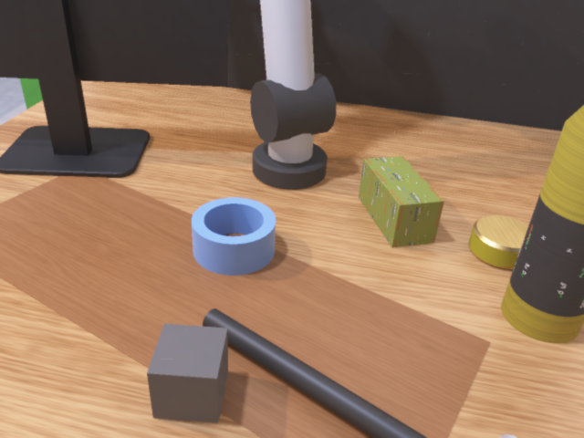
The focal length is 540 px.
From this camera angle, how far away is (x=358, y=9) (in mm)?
1073

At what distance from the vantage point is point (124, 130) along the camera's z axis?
3.227 feet

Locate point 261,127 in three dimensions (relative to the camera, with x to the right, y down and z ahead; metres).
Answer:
(-0.047, -0.142, 0.838)

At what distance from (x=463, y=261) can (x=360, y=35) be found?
0.576 m

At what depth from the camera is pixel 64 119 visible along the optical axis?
85.7 cm

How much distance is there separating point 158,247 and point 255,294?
15.6 centimetres

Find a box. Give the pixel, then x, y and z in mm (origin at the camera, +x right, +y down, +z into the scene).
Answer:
(400, 201), at (141, -23, 709)

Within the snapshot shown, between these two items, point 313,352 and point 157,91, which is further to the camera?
point 157,91

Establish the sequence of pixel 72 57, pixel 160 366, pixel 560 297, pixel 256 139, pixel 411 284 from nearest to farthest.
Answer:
pixel 160 366
pixel 560 297
pixel 411 284
pixel 72 57
pixel 256 139

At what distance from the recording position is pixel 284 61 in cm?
78.3

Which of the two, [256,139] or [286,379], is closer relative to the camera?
[286,379]

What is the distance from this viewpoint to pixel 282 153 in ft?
2.781

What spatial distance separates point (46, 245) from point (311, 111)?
41.0 cm

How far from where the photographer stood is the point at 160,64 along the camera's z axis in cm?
84.0

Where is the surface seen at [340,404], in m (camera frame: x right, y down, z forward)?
(0.044, 0.169, 0.493)

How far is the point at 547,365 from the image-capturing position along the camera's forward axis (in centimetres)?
57.5

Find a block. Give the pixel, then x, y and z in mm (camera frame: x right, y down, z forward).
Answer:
[189,373], at (-88, 132, 465)

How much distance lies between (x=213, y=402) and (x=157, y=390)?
5.0cm

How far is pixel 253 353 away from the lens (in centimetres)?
54.3
